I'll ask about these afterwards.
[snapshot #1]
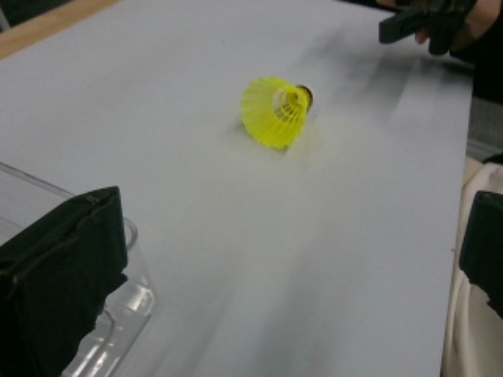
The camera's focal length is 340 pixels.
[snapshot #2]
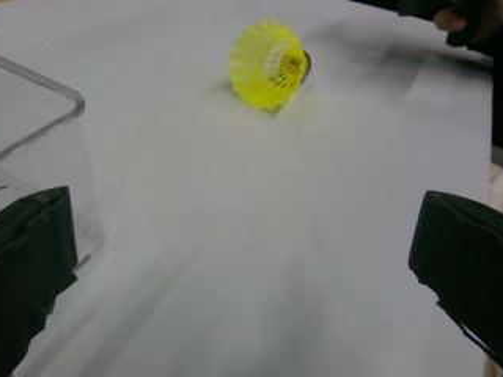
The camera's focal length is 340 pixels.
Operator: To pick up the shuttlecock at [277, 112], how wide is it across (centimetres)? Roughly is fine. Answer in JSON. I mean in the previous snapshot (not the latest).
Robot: {"estimate_cm": 6}
